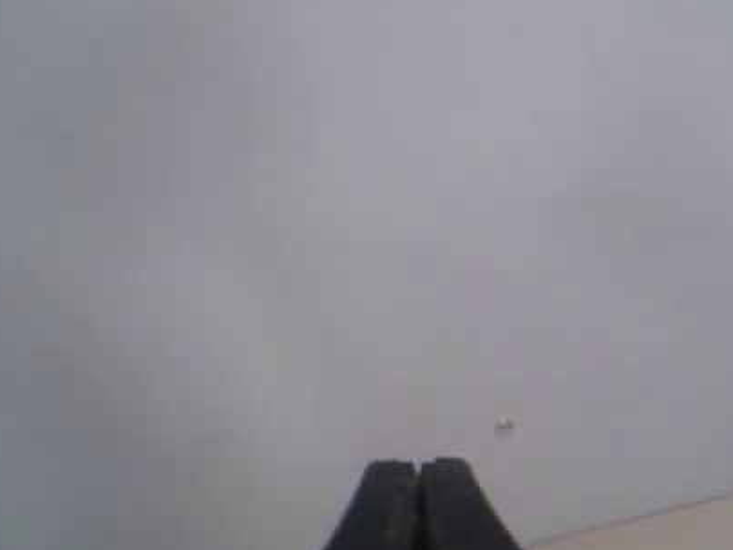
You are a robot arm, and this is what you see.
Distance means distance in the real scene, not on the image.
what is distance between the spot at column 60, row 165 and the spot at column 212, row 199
about 5.5 inches
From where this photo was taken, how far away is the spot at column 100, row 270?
about 31.9 inches
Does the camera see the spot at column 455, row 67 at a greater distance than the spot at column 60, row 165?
nope
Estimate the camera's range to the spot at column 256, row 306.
about 30.6 inches
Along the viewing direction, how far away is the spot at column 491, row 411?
about 30.0 inches
